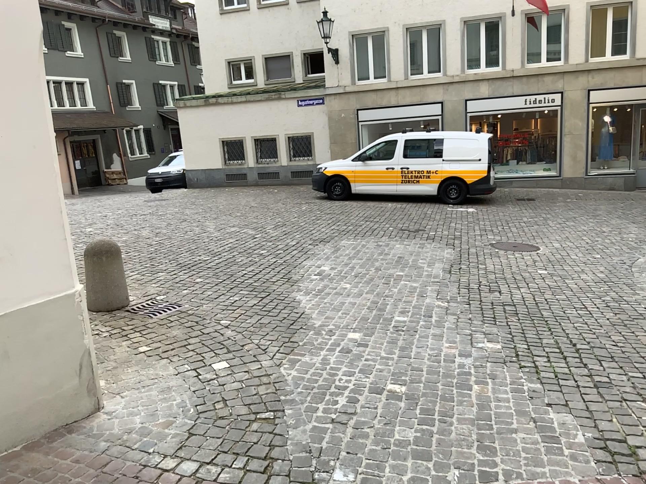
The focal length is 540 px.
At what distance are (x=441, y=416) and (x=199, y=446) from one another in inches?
54.5

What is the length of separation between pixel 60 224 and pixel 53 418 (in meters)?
1.09

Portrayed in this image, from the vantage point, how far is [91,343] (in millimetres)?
3189

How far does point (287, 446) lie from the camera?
112 inches

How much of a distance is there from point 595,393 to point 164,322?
11.3ft

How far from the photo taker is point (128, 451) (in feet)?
9.22

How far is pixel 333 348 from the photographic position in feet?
13.8

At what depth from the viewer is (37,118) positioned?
112 inches

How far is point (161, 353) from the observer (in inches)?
163

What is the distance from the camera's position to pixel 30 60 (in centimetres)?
281

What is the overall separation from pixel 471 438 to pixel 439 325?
6.21ft

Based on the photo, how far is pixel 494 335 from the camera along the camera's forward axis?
14.7ft

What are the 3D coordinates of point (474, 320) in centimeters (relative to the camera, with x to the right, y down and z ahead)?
(142, 71, 487)

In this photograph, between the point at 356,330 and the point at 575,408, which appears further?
the point at 356,330

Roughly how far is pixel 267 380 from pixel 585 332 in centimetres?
276

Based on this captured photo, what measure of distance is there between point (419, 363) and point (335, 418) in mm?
1030

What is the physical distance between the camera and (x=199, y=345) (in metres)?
4.27

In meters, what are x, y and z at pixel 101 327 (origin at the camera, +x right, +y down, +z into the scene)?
(-1.91, 0.76, 4.74)

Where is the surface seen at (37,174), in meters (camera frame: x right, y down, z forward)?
(-1.48, -0.36, 2.85)
